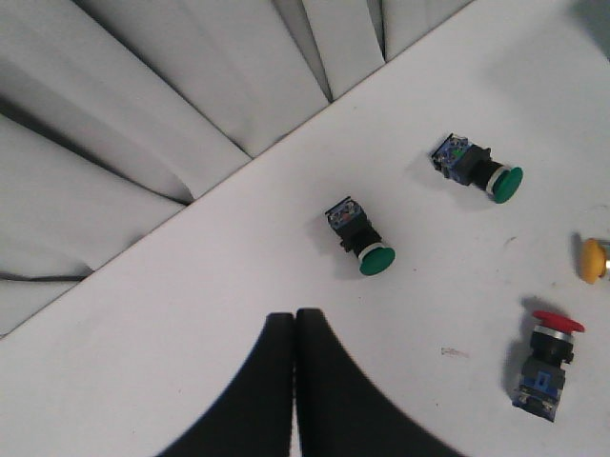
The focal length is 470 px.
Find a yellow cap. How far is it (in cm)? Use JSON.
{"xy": [593, 260], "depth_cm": 38.3}
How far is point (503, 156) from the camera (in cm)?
47.4
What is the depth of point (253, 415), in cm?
7.3
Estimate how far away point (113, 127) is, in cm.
40.7
